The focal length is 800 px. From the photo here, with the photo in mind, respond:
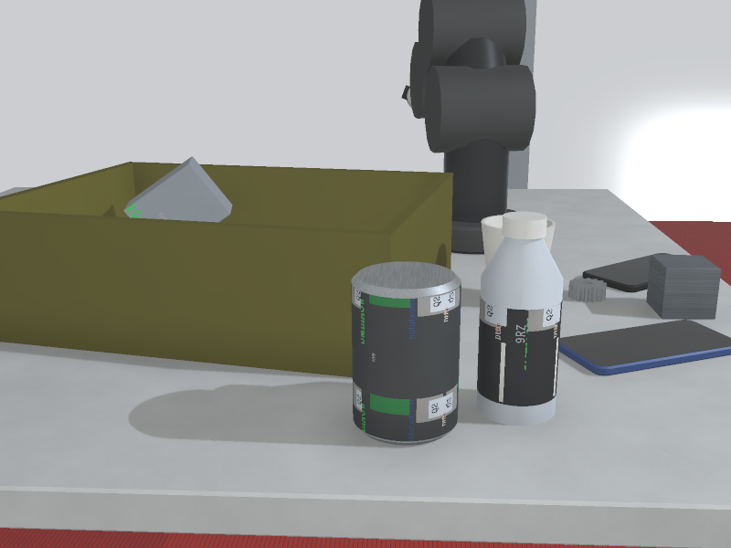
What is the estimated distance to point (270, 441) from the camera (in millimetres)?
545

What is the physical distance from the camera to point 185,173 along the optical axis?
2.849ft

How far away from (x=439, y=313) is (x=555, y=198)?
0.90 m

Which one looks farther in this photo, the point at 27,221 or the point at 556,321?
the point at 27,221

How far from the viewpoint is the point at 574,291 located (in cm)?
83.3

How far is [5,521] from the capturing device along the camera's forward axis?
49.9 centimetres

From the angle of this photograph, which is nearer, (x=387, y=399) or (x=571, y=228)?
(x=387, y=399)

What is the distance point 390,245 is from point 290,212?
1.140 ft

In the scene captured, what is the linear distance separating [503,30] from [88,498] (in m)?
0.76

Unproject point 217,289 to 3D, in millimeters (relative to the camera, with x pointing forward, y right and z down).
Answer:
(658, -121, 13)

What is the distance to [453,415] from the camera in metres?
0.55

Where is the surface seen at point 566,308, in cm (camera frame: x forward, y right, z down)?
(80.9, 20.3, 3.5)

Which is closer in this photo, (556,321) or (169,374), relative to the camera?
(556,321)

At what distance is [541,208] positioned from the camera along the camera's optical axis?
1.28 metres

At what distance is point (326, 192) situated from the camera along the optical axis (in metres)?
0.92

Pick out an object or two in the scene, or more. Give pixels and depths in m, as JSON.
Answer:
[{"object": "box", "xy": [182, 197], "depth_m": 0.880}, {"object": "gear", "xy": [587, 289], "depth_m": 0.821}]

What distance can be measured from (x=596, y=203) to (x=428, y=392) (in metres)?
0.88

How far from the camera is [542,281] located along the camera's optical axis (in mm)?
539
